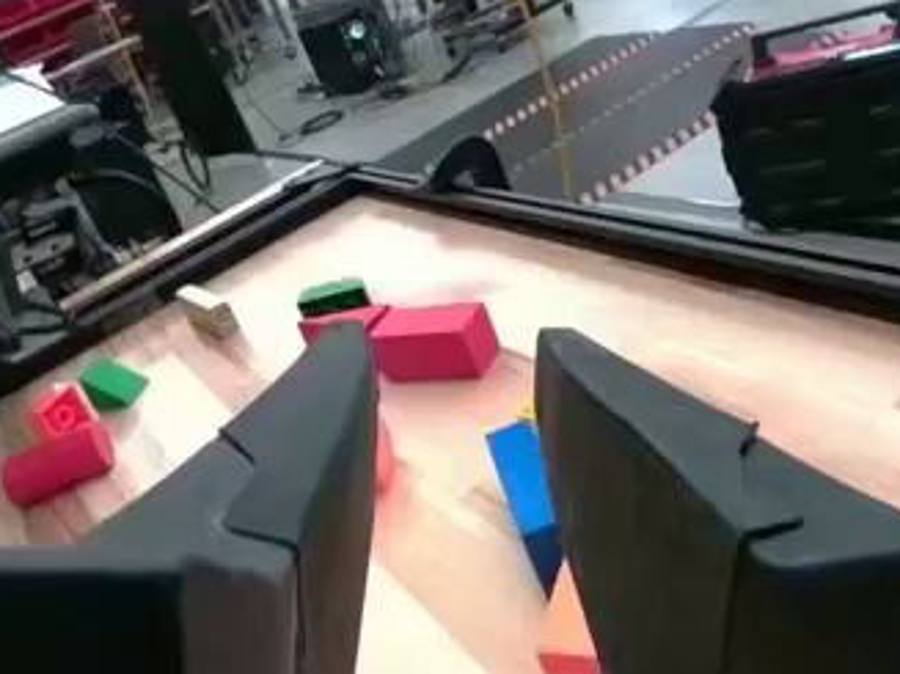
(1) As the gripper's camera sees it, which way, up or down, to aim at the orange block seen at [568, 647]?
Solution: It's down.
(2) What do the fingertips have to move, sideways, up/down and forward/back, to reach the blue brick?
Solution: Move 1.7 in to the right, 6.2 in down and 8.0 in forward.
(3) How far does the hand need to go straight ahead to be even with the orange block seen at [568, 647]?
Solution: The orange block seen at [568, 647]: 4.1 in.
(4) so is the orange block seen at [568, 647] left of the tool tip or what
Solution: No
